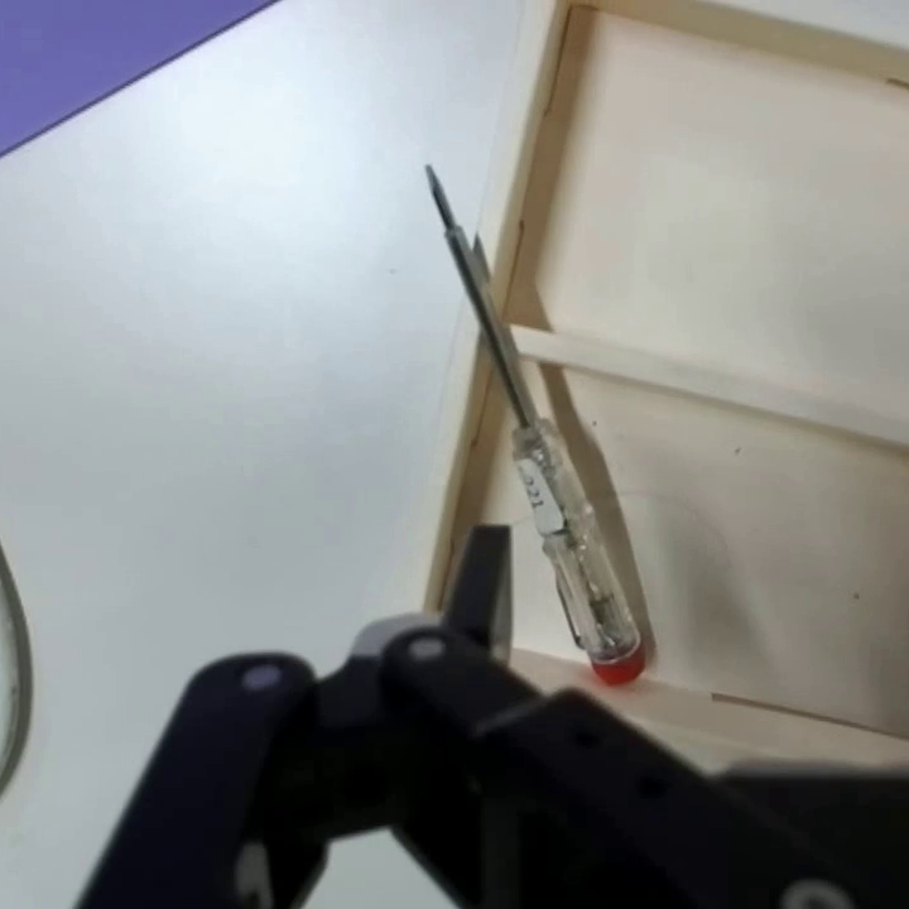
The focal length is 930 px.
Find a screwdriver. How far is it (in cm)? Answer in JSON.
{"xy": [606, 635], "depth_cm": 24.4}
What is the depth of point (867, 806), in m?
0.092
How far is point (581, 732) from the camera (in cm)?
9.2
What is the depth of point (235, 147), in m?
0.237
